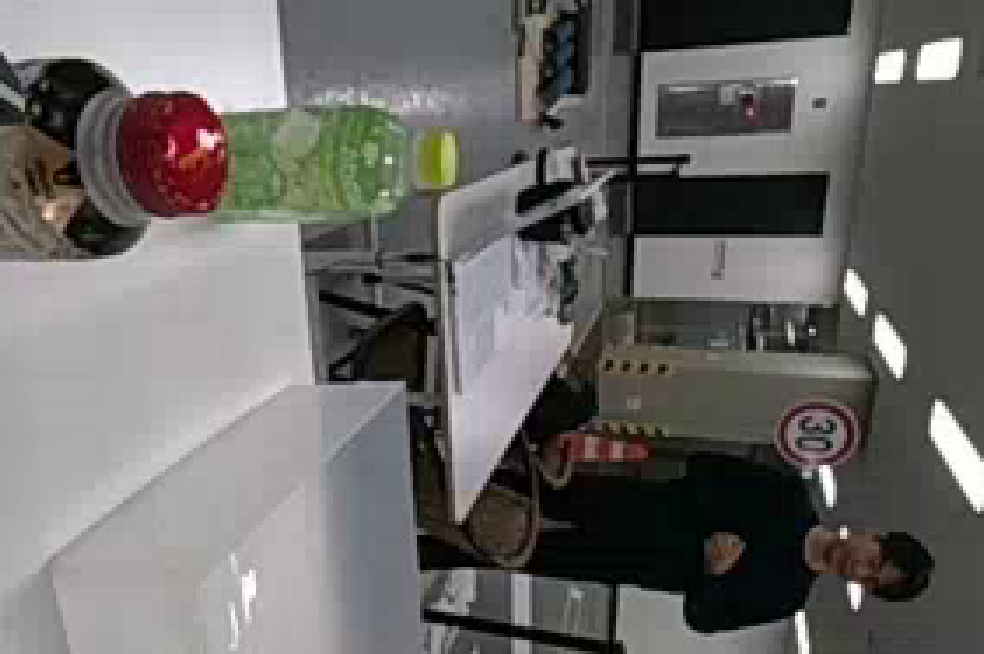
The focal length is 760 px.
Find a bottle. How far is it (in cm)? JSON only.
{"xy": [50, 187], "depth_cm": 22.9}
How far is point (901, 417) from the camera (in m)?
6.029
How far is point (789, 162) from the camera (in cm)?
813.5
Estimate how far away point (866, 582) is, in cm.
213.1
